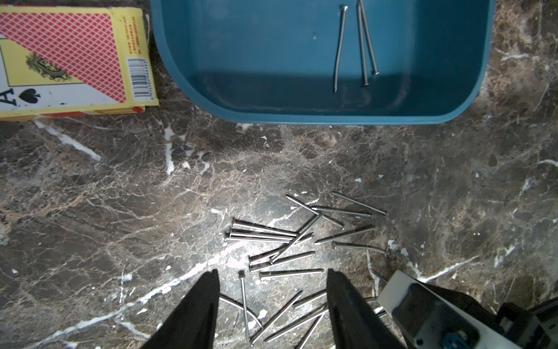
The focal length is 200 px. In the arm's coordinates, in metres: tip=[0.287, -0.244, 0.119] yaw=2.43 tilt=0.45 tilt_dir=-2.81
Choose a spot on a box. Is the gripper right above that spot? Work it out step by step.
Box: at (76, 67)
Where the gripper would land: (250, 214)
Offset right in the picture: about -0.123 m
Offset up in the picture: about 0.115 m
Picture right, in the arm's axes = (cos(yaw), sin(yaw)) = (cos(2.43), sin(2.43)) = (-0.757, 0.653)
Picture up, in the arm's axes = (-sin(yaw), cos(yaw)) = (-0.653, -0.757)
Move = offset right * picture right + offset up * picture up = -0.123 * (-0.757, 0.653) + 0.115 * (-0.653, -0.757) = (0.018, -0.167) m
Target = tip + move = (0.287, -0.244) + (0.018, -0.167) = (0.305, -0.411) m
Distance to move = sqrt(0.018^2 + (-0.167)^2) = 0.168 m
Lined up (within 0.02 m)? 0.168 >= 0.02, so no
